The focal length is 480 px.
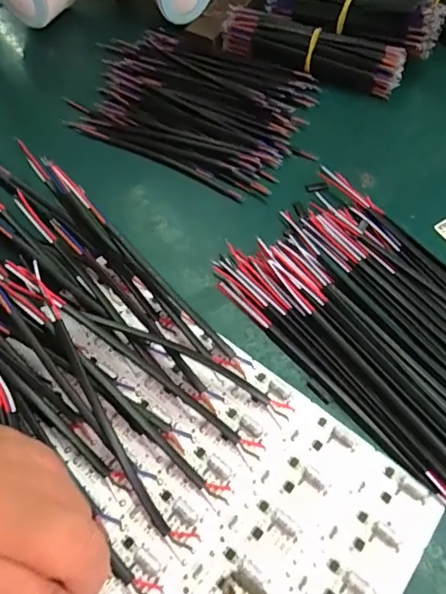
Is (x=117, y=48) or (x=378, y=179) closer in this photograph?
(x=378, y=179)

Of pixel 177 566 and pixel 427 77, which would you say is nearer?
pixel 177 566

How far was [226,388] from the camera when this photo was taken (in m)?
0.267

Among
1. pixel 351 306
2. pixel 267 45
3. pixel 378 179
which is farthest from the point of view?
pixel 267 45

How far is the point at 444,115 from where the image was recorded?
14.81 inches

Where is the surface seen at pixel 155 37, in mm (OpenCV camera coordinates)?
(-58, -224, 411)

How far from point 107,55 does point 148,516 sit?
364 mm

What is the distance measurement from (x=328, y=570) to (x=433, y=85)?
1.194ft

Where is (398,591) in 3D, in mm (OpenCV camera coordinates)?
(79, 132, 219)

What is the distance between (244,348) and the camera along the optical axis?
0.278 m

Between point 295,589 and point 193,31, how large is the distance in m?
0.422

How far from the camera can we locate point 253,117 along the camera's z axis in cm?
35.7

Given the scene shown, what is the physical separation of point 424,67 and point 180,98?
8.15 inches

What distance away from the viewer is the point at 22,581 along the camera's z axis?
0.574ft

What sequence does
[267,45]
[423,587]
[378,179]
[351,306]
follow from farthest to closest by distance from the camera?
[267,45]
[378,179]
[351,306]
[423,587]

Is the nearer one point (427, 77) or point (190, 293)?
point (190, 293)

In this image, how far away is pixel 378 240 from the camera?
30.5 cm

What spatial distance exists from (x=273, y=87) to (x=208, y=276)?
0.579 ft

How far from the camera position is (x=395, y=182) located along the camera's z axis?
13.21 inches

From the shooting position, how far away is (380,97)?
37.2cm

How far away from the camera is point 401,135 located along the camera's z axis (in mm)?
359

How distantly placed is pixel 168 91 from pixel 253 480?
28.9 cm

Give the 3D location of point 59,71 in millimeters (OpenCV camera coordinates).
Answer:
(-138, -192, 411)
